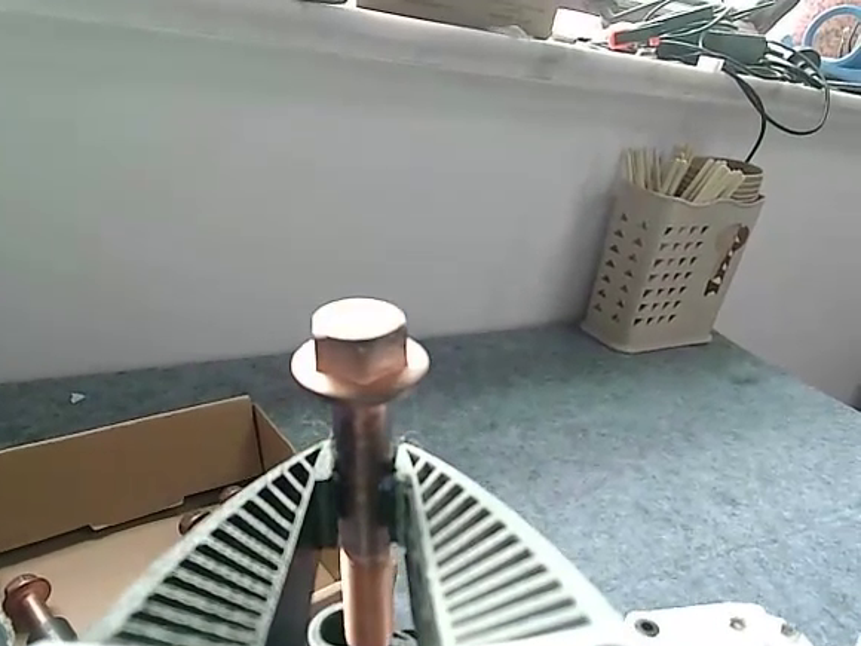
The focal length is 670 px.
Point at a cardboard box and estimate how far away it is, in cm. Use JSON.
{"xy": [80, 511], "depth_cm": 35.2}
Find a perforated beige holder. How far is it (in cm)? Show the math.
Position in the image: (674, 251)
Opposite edges: (649, 349), (688, 202)
Span in pixels = √((688 - 649)² + (349 - 202)²) = 152 px
True span ≈ 15.2 cm
Depth = focal length × true span / span in pixels = 670 × 15.2 / 152 = 67.0 cm
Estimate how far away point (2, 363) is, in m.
0.47
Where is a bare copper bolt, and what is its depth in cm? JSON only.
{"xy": [27, 593], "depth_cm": 30.2}
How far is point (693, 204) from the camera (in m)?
0.61
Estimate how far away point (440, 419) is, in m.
0.52
